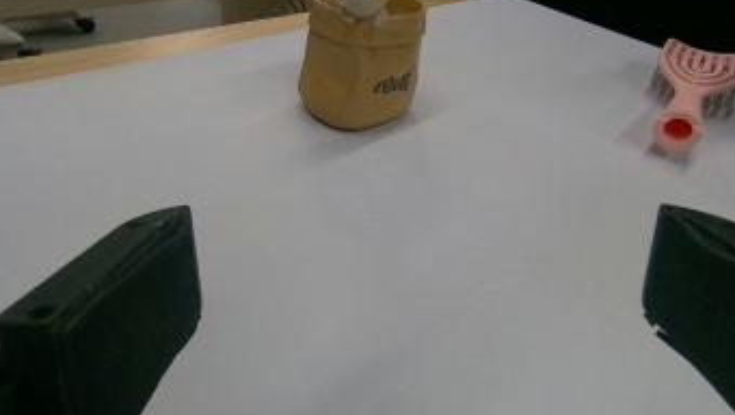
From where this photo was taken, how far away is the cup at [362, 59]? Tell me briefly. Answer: Its depth is about 11.4 inches.
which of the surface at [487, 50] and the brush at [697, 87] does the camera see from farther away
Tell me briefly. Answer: That's the surface at [487, 50].
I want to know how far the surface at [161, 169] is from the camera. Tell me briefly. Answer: It's roughly 10.4 inches from the lens.
